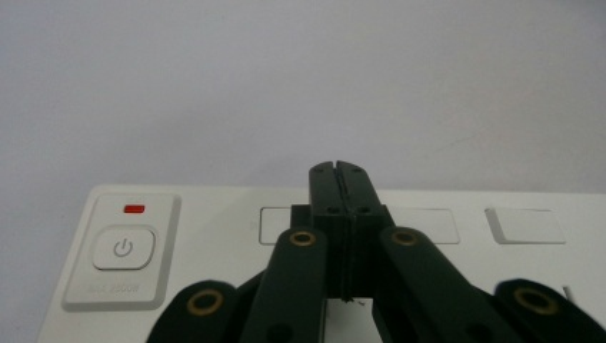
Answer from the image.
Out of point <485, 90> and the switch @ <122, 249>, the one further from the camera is point <485, 90>.
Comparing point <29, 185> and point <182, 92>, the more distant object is point <182, 92>.
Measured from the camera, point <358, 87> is 18.3 cm away.
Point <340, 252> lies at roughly 7.3 cm from the camera.
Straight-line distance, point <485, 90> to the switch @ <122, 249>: 21.1 cm.
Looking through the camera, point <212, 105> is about 16.6 cm away.
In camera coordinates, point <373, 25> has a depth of 21.5 cm.
